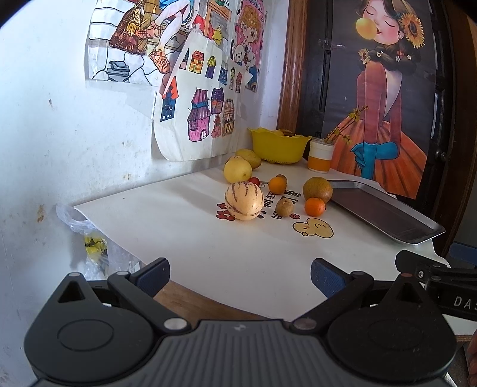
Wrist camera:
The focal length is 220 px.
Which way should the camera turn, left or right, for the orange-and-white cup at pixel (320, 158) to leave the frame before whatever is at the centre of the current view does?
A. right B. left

B. left

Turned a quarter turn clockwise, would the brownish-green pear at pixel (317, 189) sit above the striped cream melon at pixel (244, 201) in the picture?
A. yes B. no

B. no

